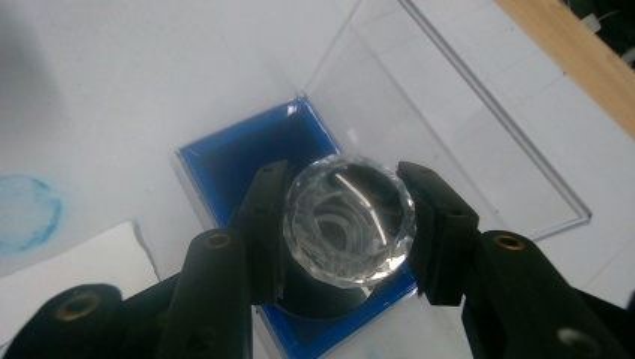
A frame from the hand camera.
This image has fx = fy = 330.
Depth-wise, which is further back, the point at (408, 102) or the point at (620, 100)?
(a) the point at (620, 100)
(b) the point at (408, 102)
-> (a)
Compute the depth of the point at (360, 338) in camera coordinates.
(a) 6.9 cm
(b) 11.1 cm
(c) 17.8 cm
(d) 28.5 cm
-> (c)
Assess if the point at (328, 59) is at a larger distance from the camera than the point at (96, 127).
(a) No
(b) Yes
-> (b)
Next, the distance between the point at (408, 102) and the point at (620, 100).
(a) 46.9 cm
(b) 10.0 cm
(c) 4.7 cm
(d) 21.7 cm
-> (d)
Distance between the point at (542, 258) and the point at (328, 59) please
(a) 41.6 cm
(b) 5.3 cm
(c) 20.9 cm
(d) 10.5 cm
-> (c)
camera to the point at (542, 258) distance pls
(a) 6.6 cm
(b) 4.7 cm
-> (a)
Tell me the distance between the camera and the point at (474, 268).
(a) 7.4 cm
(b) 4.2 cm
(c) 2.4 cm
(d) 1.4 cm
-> (a)
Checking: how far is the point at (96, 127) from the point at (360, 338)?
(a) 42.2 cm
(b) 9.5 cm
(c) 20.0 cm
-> (c)
